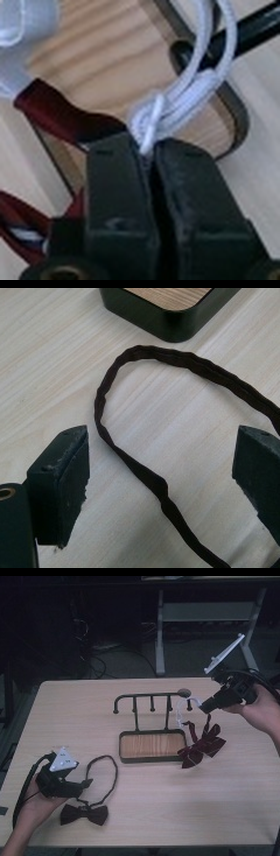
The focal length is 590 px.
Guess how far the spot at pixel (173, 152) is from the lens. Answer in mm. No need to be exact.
Approx. 112 mm
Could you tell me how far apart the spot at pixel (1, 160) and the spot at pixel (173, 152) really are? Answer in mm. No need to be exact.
Approx. 227 mm
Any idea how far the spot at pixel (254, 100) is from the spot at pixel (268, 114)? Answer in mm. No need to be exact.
Approx. 11 mm
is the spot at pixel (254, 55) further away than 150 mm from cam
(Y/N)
Y
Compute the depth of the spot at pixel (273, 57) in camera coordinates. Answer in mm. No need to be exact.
Approx. 341 mm
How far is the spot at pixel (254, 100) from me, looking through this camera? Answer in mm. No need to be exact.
Approx. 336 mm
